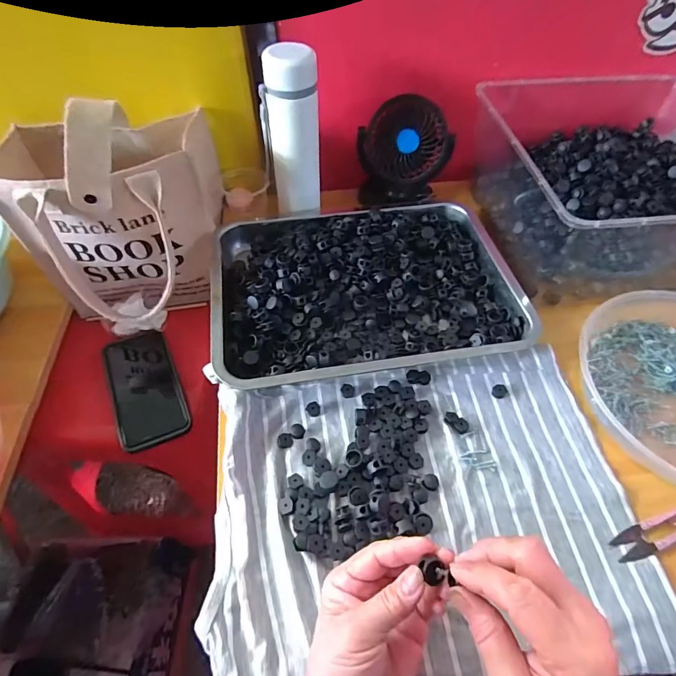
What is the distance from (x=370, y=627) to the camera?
0.877 feet

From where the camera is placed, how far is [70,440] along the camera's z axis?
590 mm

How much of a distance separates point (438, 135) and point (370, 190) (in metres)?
0.123

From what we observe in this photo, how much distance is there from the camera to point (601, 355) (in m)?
0.458

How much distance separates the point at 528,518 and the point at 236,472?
0.260 m

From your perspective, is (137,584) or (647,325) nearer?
(647,325)

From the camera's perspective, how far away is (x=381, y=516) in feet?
1.169

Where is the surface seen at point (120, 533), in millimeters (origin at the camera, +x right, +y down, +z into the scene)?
(-394, 355, 762)

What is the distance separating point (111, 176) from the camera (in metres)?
0.431

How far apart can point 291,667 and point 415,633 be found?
0.095 metres

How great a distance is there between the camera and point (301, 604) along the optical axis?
1.072ft

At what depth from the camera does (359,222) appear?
533 mm

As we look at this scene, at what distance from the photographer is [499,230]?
1.807ft

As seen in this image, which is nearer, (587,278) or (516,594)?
(516,594)

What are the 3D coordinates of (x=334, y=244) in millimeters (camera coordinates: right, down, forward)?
(-4, -114, 511)

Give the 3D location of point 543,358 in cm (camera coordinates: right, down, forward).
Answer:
(22.3, 2.2, 45.5)

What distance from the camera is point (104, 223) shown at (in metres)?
0.468

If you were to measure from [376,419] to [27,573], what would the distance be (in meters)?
0.622

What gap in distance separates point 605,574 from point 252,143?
601 millimetres

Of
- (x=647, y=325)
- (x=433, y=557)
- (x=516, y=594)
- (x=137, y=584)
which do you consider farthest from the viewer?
(x=137, y=584)

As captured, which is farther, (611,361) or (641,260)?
(641,260)

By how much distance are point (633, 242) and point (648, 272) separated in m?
0.041

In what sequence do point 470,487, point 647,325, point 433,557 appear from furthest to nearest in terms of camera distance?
point 647,325, point 470,487, point 433,557
